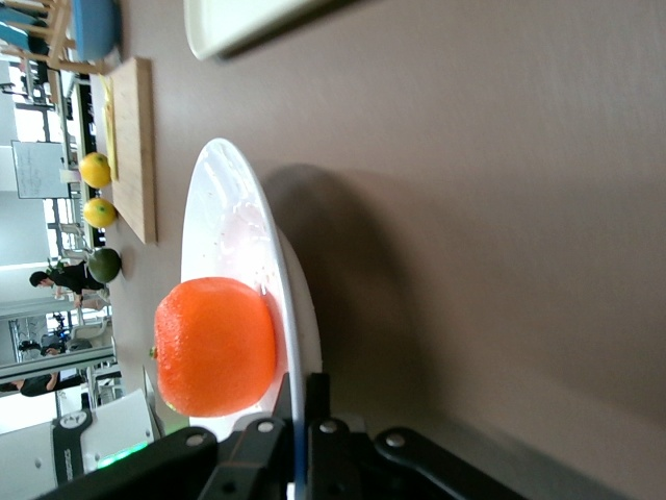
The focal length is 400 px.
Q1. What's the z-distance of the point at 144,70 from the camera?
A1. approx. 0.517m

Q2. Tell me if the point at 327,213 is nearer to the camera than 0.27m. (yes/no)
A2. yes

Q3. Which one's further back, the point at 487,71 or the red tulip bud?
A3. can't see any red tulip bud

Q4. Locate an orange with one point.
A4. 214,346

